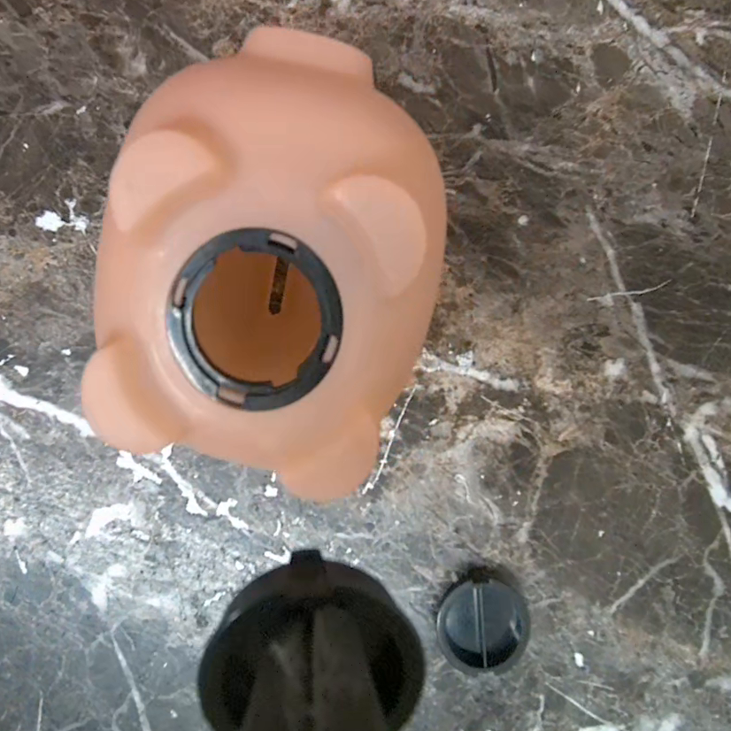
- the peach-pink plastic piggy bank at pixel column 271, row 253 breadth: 8.2 centimeters.
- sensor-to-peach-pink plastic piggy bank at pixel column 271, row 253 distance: 14.7 centimeters.
